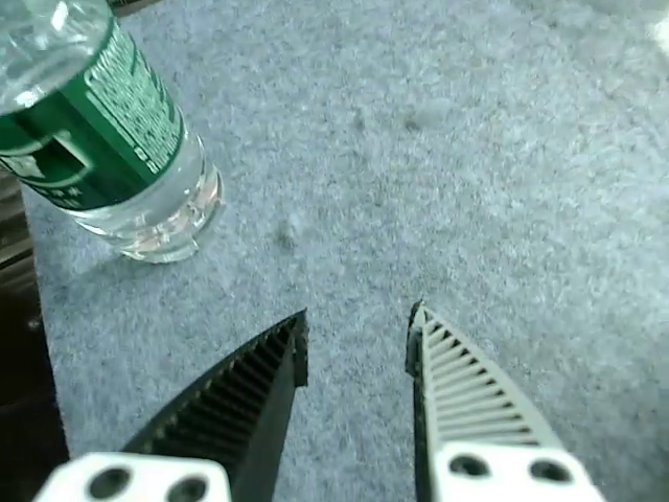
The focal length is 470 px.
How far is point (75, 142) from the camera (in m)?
0.147
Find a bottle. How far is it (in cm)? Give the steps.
Position in the image: (116, 137)
Endpoints: (19, 180), (162, 82)
Size in pixels = √((162 - 19)² + (180 - 82)²) = 173 px
Physical size ≈ 5.8 cm
Distance from the camera = focal length × physical size / size in pixels = 470 × 5.8 / 173 = 15.8 cm
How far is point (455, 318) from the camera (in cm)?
20.3
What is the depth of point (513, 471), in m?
0.073
